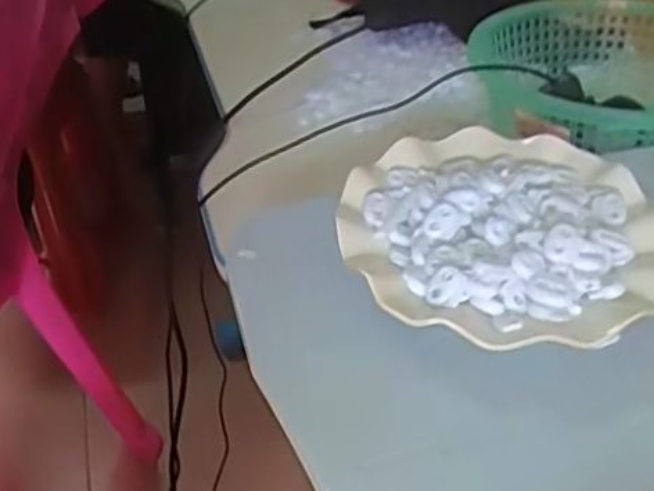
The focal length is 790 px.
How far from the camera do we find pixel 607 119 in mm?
555

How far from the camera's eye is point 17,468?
1.594m

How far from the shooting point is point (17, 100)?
662 mm

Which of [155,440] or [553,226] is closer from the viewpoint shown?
[553,226]

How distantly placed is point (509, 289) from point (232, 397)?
2.538 ft

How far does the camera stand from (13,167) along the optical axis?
0.839 metres

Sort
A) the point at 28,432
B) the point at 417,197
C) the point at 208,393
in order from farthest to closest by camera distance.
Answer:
1. the point at 28,432
2. the point at 208,393
3. the point at 417,197

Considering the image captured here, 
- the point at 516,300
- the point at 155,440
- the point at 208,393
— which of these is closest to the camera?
the point at 516,300

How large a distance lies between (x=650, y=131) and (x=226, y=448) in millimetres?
789

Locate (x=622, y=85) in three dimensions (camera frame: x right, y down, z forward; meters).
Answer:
(0.277, -0.150, 0.740)

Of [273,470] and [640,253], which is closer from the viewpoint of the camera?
[640,253]

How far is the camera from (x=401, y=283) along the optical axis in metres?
0.403

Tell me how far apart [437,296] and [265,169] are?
24.6 cm

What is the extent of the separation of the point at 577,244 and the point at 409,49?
436 millimetres

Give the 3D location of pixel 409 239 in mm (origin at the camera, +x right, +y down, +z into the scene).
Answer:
(45, -3, 433)

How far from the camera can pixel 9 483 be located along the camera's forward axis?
1610mm

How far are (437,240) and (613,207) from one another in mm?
105

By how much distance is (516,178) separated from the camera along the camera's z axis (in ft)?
1.490

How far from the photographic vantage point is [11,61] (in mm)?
558

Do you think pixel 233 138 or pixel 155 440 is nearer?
pixel 233 138

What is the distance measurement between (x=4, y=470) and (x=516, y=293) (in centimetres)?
149.4

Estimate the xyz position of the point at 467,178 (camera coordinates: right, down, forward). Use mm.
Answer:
(80, -38, 451)

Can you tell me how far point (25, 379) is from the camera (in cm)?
151.0
